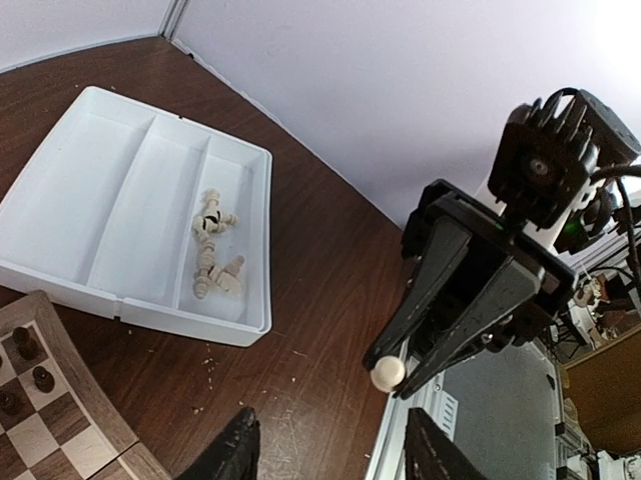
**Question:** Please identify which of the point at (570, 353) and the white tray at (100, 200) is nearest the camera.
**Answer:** white tray at (100, 200)

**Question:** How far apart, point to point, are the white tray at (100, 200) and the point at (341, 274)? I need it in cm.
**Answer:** 31.7

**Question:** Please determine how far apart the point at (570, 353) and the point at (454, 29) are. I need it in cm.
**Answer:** 382.9

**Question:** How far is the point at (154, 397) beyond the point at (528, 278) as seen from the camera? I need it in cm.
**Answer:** 10.2

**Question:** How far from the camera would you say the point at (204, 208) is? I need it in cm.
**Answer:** 37.6

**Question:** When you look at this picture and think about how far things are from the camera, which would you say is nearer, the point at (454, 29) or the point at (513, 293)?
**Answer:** point at (513, 293)

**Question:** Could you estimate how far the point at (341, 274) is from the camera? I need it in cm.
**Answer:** 46.1

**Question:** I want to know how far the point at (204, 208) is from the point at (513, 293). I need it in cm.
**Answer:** 33.9

